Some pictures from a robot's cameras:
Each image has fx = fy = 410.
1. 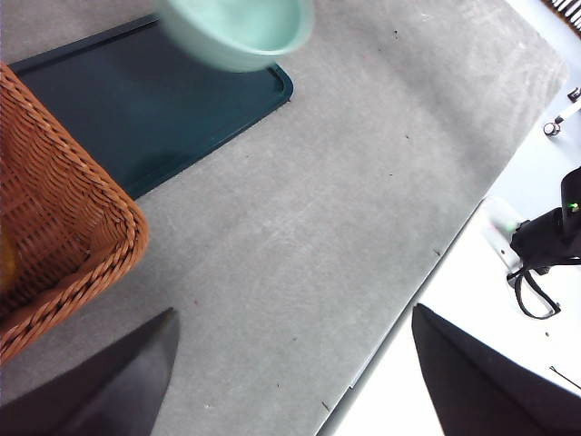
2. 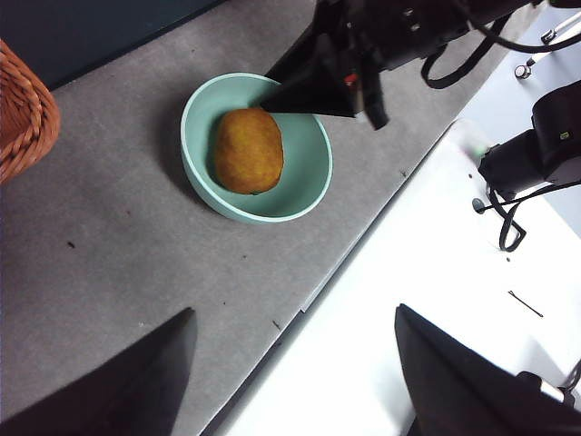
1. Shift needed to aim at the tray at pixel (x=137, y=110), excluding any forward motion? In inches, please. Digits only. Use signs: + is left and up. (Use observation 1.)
[6.1, 1.1]
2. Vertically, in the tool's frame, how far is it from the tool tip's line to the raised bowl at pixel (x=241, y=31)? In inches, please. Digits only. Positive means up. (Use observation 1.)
3.9
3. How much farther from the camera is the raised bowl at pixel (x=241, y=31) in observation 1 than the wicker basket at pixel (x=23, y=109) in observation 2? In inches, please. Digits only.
6.0
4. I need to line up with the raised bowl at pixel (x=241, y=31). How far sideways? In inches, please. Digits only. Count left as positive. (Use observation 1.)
2.1
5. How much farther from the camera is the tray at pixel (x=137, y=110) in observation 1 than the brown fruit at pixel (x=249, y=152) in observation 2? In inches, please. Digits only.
3.6
